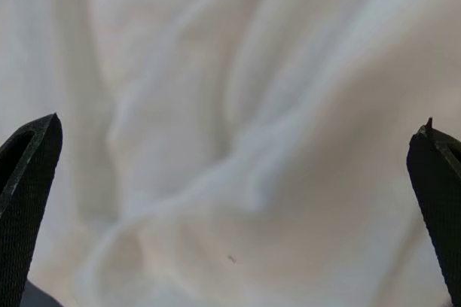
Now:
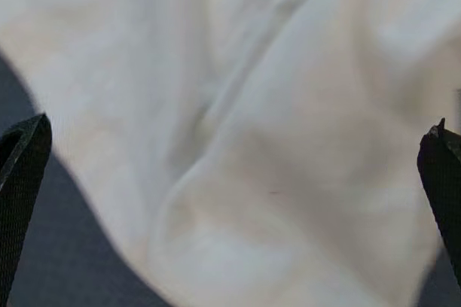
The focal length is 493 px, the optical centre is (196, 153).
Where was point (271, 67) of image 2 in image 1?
[151, 81]
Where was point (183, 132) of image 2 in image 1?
[76, 154]
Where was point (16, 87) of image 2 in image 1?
out of view
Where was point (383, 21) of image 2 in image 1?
[255, 24]
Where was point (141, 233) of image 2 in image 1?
[52, 257]
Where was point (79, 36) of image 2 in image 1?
out of view
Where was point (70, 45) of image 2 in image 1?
out of view
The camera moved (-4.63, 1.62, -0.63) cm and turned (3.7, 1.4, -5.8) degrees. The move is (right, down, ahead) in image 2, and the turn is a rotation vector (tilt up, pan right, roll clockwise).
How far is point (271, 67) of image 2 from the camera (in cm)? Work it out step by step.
Match in image 1: (151, 81)
Lens distortion: small
Without the rotation = (151, 81) rotated by (-3.7, -1.4, 5.8) degrees = (145, 108)
Disparity in x = 145 - 271 = -126 px
Pixels from centre = 145 - 196 = -51 px
Depth = (focal length * move right - pixels from centre * move ahead) / disparity = (493 * (-4.63) - (-51) * (-0.63)) / (-126) = (-2282.59 - 32.13) / (-126) = -2314.72 / (-126) = 18.4 cm
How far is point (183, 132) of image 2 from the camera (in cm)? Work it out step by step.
Match in image 1: (76, 154)
Lens distortion: small
Without the rotation = (76, 154) rotated by (-3.7, -1.4, 5.8) degrees = (62, 173)
Disparity in x = 62 - 183 = -121 px
Pixels from centre = 62 - 196 = -134 px
Depth = (focal length * move right - pixels from centre * move ahead) / disparity = (493 * (-4.63) - (-134) * (-0.63)) / (-121) = (-2282.59 - 84.42) / (-121) = -2367.01 / (-121) = 19.6 cm
